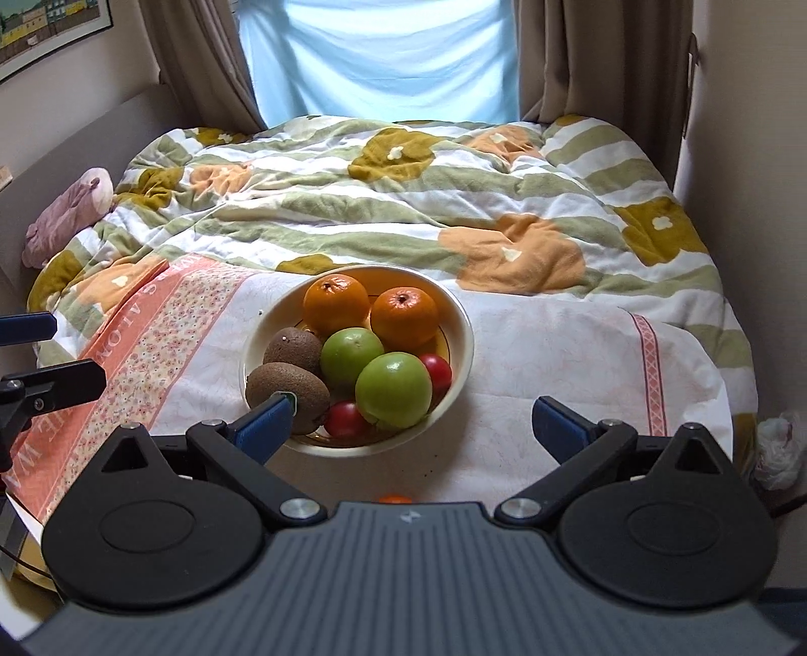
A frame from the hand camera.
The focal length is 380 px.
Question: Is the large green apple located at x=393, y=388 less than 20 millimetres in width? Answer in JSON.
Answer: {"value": false}

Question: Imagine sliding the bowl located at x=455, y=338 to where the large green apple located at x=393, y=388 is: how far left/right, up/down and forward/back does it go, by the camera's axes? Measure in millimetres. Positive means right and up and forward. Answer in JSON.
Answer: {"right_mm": -50, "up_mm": -27, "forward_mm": -76}

